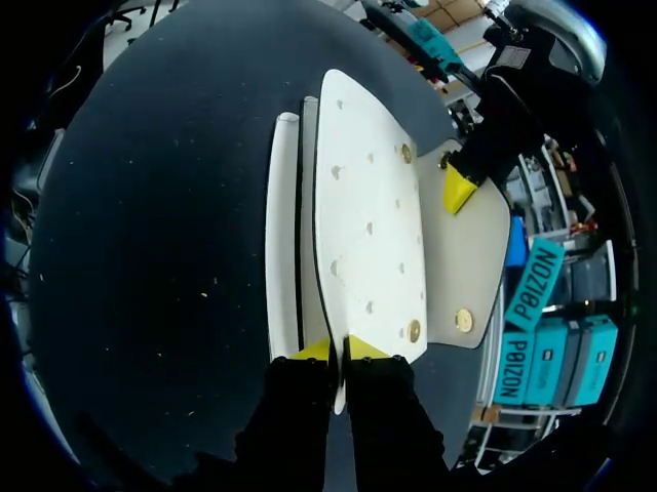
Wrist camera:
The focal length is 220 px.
Q: How much further from the lens than the point at (253, 112) is the point at (404, 175)? Round it.
A: Roughly 4 cm
Q: camera to the point at (352, 263) distance pls
Round it.
A: Roughly 12 cm
Q: What's the spatial distance between the point at (260, 139) and the point at (230, 96)? Round it.
A: Roughly 5 cm
